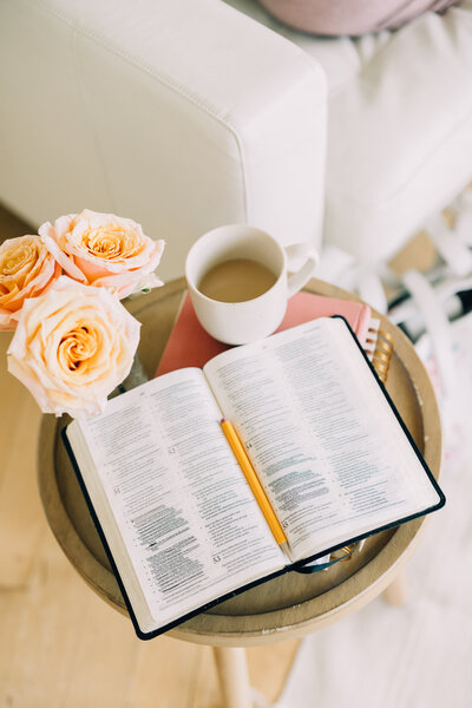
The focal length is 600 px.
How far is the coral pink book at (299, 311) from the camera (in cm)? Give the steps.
Edge pixels: (166, 344), (370, 308)
True size ≈ 23.6 cm
Size in the image = √((370 − 166)² + (344 − 308)²) = 207 px
Depth = focal length × true size / size in the image = 600 × 23.6 / 207 = 68.4 cm
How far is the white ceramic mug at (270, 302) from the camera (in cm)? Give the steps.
Edge pixels: (185, 266), (316, 266)
True size ≈ 13.5 cm
Size in the image = 316 − 185 = 131 px
Depth = focal length × true size / size in the image = 600 × 13.5 / 131 = 61.8 cm
